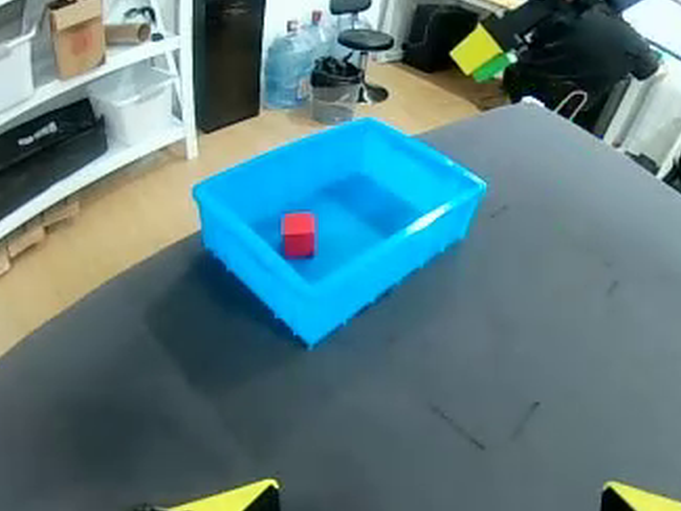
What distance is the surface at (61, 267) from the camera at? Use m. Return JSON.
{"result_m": 1.36}
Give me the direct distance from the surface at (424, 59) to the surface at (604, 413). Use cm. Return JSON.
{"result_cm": 284}
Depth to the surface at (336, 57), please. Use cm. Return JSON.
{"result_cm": 223}
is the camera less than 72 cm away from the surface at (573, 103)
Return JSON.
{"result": false}
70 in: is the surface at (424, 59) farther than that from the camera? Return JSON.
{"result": true}
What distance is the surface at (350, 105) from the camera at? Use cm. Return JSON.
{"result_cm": 208}
